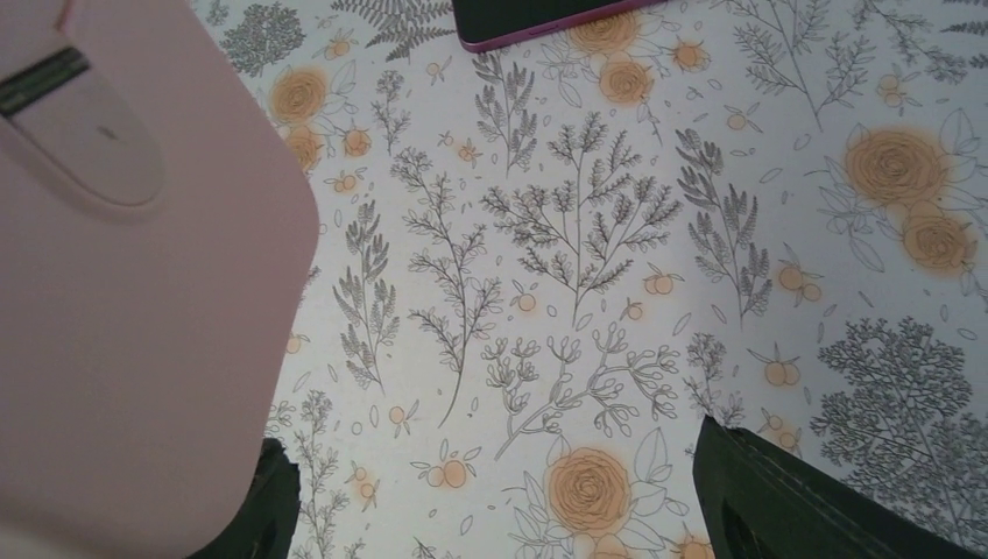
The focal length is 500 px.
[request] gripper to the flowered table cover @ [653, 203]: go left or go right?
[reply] Right.
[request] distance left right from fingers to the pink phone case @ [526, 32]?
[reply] 0.3 inches right.
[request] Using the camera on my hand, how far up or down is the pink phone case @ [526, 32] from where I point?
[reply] 3.2 inches up.
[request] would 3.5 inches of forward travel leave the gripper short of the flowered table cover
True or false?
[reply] True.
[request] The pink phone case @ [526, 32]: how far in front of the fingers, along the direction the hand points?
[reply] 10.3 inches.
